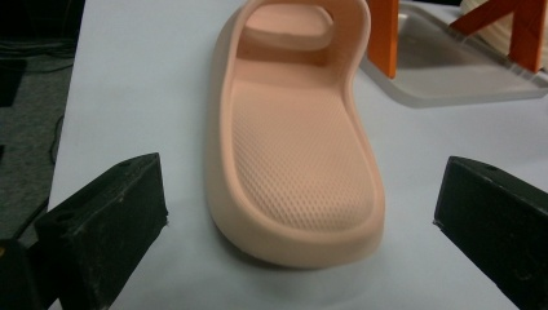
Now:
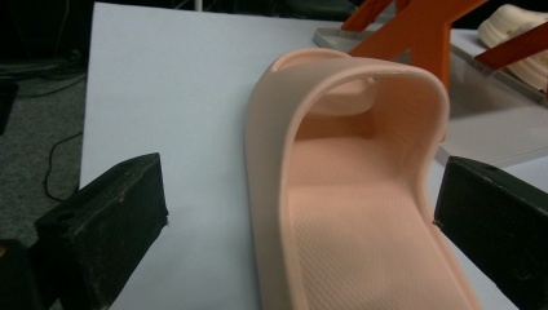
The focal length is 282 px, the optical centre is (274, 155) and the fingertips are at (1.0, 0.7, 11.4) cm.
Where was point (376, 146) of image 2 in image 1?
[325, 70]
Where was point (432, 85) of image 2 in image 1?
[357, 2]
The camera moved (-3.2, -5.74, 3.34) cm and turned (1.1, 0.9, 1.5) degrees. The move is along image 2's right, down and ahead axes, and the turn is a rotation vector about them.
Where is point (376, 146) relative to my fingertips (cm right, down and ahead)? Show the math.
In image 1: (325, 70)
Lens distortion: small
With the camera's turn undone = (325, 70) rotated by (-1.1, -0.9, -1.5) degrees = (318, 75)
Shift in y = 75 − 146 = -71 px
Pixels from centre = 75 − 155 = -80 px
Depth = (focal length × move down − pixels from centre × move ahead) / shift = (282 × (-5.74) − (-80) × 3.34) / (-71) = (-1618.68 − (-267.2)) / (-71) = -1351.48 / (-71) = 19.0 cm
Right of the camera = (x − centre x) × depth / focal length = (376 − 274) × 19.0 / 282 = 6.9 cm
Down from the camera = (y − centre y) × depth / focal length = (146 − 155) × 19.0 / 282 = -0.6 cm
Offset = (right, down, depth) − fingertips = (6.9, -0.6, 19.0) − (1.0, 0.7, 11.4) = (5.9, -1.3, 7.6) cm
Would closing now pinch that exact spot? no
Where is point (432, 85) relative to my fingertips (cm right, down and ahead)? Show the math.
In image 1: (357, 2)
Lens distortion: small
With the camera's turn undone = (357, 2) rotated by (-1.1, -0.9, -1.5) degrees = (347, 8)
Shift in x = 347 − 432 = -85 px
Pixels from centre = 347 − 274 = 73 px
Depth = (focal length × move right − pixels from centre × move ahead) / shift = (282 × (-3.2) − 73 × 3.34) / (-85) = (-902.4 − 243.82) / (-85) = -1146.22 / (-85) = 13.5 cm
Right of the camera = (x − centre x) × depth / focal length = (432 − 274) × 13.5 / 282 = 7.6 cm
Down from the camera = (y − centre y) × depth / focal length = (85 − 155) × 13.5 / 282 = -3.4 cm
Offset = (right, down, depth) − fingertips = (7.6, -3.4, 13.5) − (1.0, 0.7, 11.4) = (6.6, -4.1, 2.1) cm
Would closing now pinch that exact spot? no
